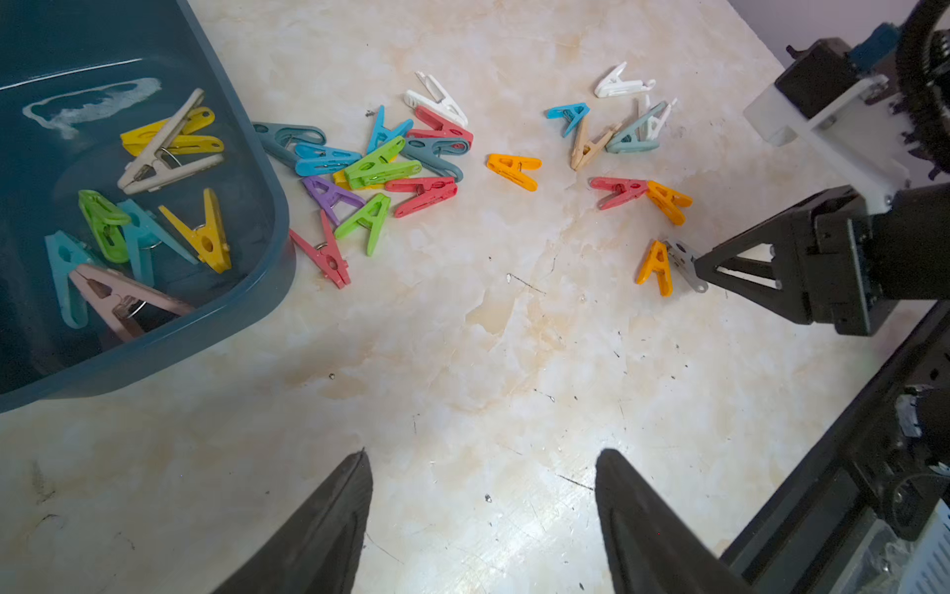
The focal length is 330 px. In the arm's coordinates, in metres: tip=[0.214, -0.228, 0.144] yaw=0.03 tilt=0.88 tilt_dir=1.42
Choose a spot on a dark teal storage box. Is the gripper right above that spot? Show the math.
Dark teal storage box: at (94, 52)
Going straight down, the gripper lands at: (434, 452)
Gap right in the picture: about -0.255 m
Gap up in the picture: about 0.245 m
Picture right, in the arm's axes = (cos(yaw), sin(yaw)) = (cos(0.03), sin(0.03)) = (1.000, 0.030)
Picture up, in the arm's axes = (-sin(yaw), cos(yaw)) = (-0.030, 1.000)
Move = gap right * picture right + gap up * picture up = -0.255 * (1.000, 0.030) + 0.245 * (-0.030, 1.000) = (-0.262, 0.237) m
New position = tip + move = (0.214, -0.228) + (-0.262, 0.237) = (-0.048, 0.009) m
Length of the move = sqrt((-0.262)^2 + 0.237^2) = 0.353 m
Lined up (within 0.02 m)? 0.353 >= 0.02, so no
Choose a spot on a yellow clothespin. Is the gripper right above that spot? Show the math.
Yellow clothespin: at (209, 242)
Going straight down, the gripper lands at: (434, 452)
Gap right in the picture: about -0.153 m
Gap up in the picture: about 0.119 m
Picture right, in the arm's axes = (cos(yaw), sin(yaw)) = (cos(0.03), sin(0.03)) = (1.000, 0.030)
Picture up, in the arm's axes = (-sin(yaw), cos(yaw)) = (-0.030, 1.000)
Move = gap right * picture right + gap up * picture up = -0.153 * (1.000, 0.030) + 0.119 * (-0.030, 1.000) = (-0.157, 0.114) m
New position = tip + move = (0.214, -0.228) + (-0.157, 0.114) = (0.057, -0.114) m
Length of the move = sqrt((-0.157)^2 + 0.114^2) = 0.194 m
Lined up (within 0.02 m)? 0.194 >= 0.02, so no
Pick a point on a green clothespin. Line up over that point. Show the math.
Green clothespin: at (104, 215)
Going straight down, the gripper lands at: (434, 452)
Gap right in the picture: about -0.205 m
Gap up in the picture: about 0.123 m
Picture right, in the arm's axes = (cos(yaw), sin(yaw)) = (cos(0.03), sin(0.03)) = (1.000, 0.030)
Picture up, in the arm's axes = (-sin(yaw), cos(yaw)) = (-0.030, 1.000)
Move = gap right * picture right + gap up * picture up = -0.205 * (1.000, 0.030) + 0.123 * (-0.030, 1.000) = (-0.209, 0.117) m
New position = tip + move = (0.214, -0.228) + (-0.209, 0.117) = (0.005, -0.111) m
Length of the move = sqrt((-0.209)^2 + 0.117^2) = 0.240 m
Lined up to begin with (within 0.02 m)? 0.240 >= 0.02, so no
